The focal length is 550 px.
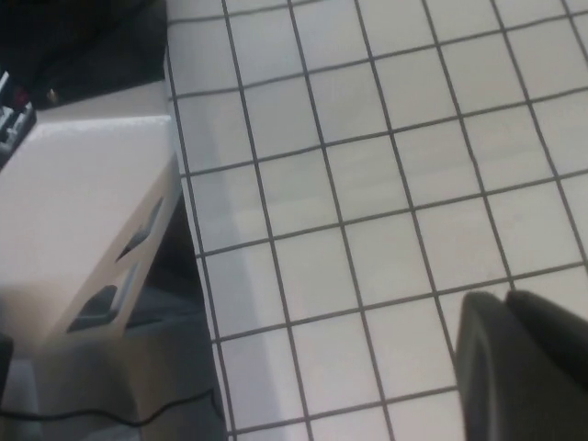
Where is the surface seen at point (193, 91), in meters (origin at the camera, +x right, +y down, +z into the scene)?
(-0.056, -0.082, 0.334)

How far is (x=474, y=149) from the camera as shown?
0.315m

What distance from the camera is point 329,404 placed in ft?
0.946

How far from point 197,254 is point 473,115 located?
0.176 metres

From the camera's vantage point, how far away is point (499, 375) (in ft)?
0.252

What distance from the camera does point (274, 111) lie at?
1.079 ft

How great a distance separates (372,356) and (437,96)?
0.153m

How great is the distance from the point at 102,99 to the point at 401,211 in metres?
0.186

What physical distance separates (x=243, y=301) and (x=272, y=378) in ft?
0.144

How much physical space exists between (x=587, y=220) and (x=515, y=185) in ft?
0.136

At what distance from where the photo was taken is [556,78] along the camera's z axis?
322 millimetres

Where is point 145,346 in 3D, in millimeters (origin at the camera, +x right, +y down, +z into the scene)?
(-77, 65, 303)

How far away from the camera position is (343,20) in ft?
1.117

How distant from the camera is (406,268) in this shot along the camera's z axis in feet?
0.989

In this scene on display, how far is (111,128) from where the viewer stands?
32.5 centimetres

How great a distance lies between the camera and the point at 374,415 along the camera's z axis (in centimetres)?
28.6

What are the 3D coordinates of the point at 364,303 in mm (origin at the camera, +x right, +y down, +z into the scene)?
(42, 41, 299)

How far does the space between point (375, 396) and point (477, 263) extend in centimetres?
8.9
